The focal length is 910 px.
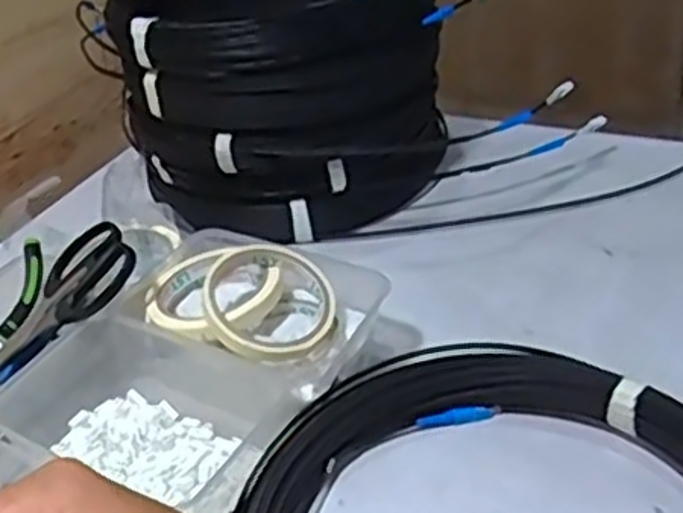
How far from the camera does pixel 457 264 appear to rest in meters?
0.749

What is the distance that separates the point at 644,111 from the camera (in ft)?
4.839

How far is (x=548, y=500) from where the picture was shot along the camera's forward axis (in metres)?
0.551

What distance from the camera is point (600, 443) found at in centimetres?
58.0

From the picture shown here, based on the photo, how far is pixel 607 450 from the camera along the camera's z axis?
22.62 inches

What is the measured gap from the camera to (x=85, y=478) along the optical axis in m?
0.286

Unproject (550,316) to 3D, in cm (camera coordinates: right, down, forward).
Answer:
(15.3, 4.5, 69.6)

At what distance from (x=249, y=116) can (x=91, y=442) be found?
28.5cm

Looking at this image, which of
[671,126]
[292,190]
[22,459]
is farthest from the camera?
[671,126]

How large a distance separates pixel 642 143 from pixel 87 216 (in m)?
0.506

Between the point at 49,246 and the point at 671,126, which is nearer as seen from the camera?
the point at 49,246

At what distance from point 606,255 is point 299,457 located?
1.034 feet

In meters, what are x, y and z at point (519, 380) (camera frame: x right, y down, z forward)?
(0.112, 0.079, 0.593)

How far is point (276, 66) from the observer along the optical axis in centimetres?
69.4

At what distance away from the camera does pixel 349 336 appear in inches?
25.09

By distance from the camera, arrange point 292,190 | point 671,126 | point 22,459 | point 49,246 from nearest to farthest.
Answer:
point 22,459, point 49,246, point 292,190, point 671,126

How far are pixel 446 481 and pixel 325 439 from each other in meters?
0.079

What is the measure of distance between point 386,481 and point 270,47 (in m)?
0.321

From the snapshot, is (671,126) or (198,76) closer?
(198,76)

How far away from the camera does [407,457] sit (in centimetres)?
58.6

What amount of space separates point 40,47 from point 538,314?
64.3cm

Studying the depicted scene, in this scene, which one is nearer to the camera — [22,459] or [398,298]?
[22,459]

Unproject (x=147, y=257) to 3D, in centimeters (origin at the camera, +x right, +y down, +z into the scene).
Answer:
(-16.1, 0.1, 74.7)
